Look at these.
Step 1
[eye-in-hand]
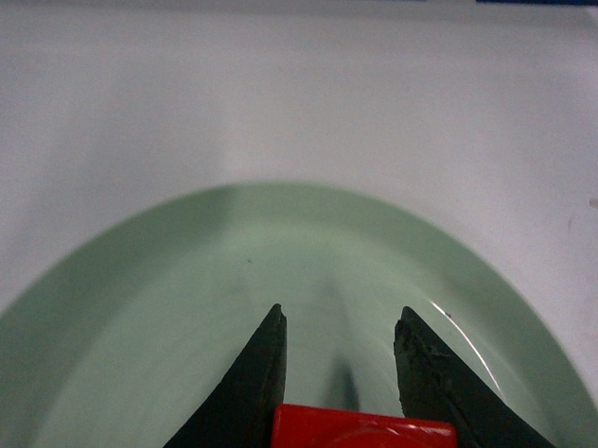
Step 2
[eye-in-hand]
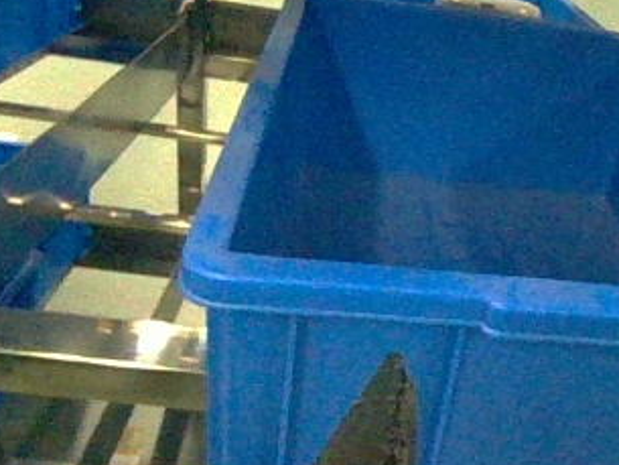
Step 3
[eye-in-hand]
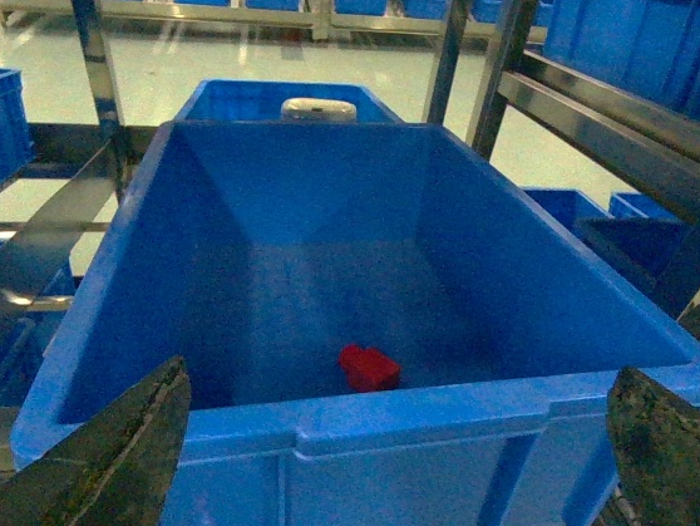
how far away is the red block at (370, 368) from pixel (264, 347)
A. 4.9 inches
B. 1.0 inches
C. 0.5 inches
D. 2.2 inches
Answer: A
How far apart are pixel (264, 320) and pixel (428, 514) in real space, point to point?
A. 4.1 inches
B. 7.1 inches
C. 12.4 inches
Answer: C
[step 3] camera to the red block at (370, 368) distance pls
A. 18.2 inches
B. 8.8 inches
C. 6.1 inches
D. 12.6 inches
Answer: A
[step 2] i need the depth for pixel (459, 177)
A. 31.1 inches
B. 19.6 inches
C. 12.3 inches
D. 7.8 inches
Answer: A
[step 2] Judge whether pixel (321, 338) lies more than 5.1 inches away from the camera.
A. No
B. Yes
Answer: B
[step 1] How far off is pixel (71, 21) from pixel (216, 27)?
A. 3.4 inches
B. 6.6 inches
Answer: A
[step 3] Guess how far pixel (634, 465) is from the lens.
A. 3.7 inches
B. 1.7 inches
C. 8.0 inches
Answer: A
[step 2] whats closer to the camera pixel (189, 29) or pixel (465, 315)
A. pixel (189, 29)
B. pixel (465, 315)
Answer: B
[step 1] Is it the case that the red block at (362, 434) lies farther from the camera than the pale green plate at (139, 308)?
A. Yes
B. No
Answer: B
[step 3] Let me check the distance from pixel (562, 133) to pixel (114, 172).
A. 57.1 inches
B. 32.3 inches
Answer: B
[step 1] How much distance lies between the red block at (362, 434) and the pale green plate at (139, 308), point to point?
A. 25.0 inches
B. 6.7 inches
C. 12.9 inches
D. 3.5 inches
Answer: D
